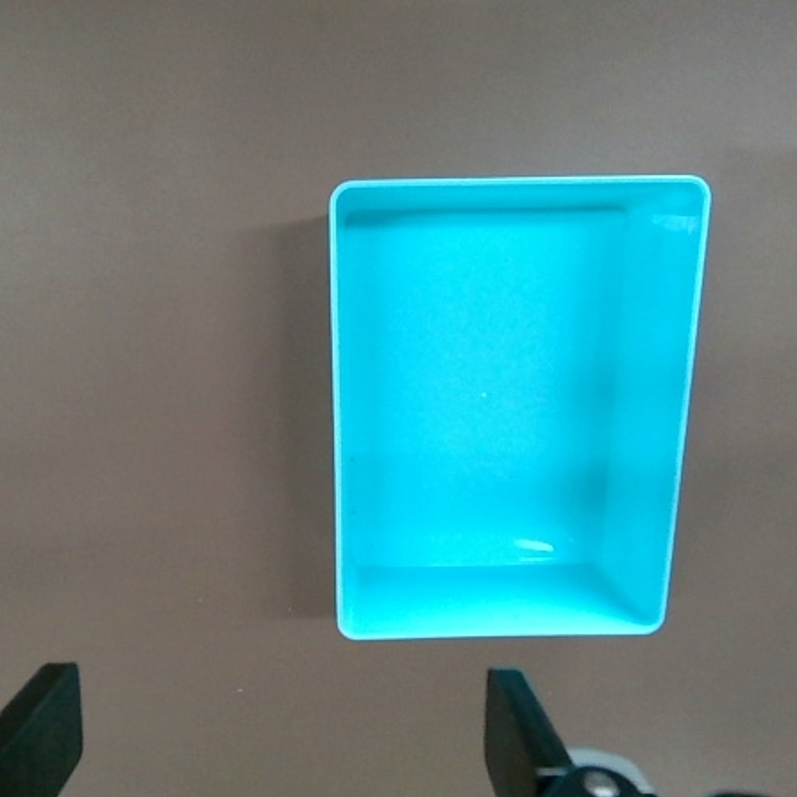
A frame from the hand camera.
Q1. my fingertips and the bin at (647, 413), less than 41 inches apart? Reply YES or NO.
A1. YES

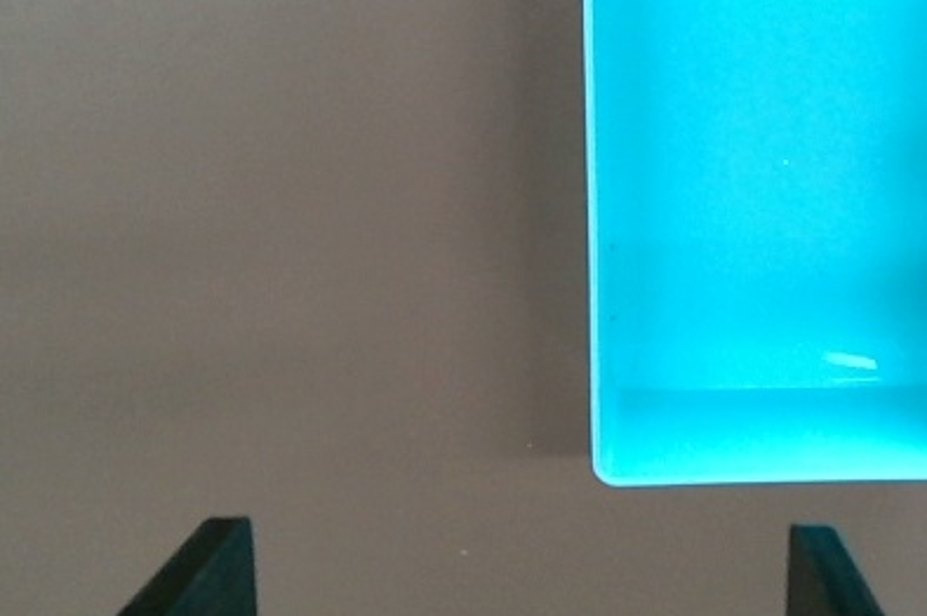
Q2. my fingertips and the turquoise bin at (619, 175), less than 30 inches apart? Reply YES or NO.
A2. YES

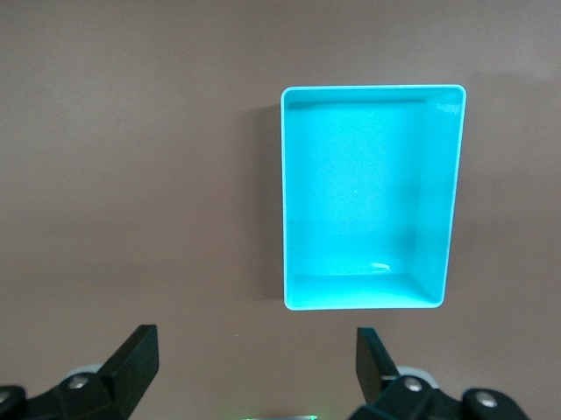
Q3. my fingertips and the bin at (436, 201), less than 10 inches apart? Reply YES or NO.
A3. NO

